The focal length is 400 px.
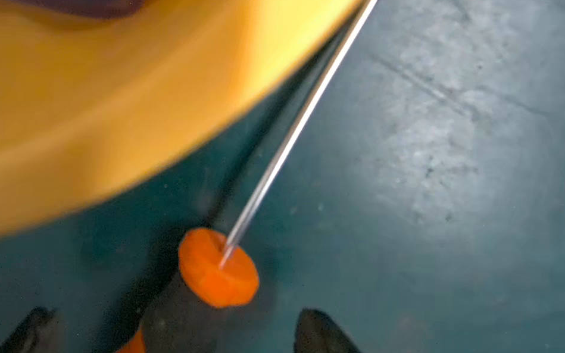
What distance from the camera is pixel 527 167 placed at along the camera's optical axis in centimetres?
11.4

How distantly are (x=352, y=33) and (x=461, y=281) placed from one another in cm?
7.0

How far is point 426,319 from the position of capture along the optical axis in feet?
0.419

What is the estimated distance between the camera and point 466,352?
0.441 ft

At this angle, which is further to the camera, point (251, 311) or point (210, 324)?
point (251, 311)

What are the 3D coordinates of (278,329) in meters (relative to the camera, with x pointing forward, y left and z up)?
(0.120, 0.003, -0.038)

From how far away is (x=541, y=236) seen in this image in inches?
4.84

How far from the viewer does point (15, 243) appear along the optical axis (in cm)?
9.6

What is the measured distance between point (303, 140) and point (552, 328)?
0.087 metres

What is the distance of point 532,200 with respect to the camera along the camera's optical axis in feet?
0.388

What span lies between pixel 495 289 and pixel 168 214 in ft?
0.289

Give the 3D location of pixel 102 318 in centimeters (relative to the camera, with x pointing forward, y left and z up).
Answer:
(10.9, 5.0, -3.7)

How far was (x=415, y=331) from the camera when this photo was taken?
0.422ft

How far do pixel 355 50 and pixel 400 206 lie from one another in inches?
1.53

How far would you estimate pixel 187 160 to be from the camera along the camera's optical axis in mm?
96

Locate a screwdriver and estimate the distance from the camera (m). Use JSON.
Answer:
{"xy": [171, 346], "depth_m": 0.092}

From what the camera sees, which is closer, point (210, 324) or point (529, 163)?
point (210, 324)
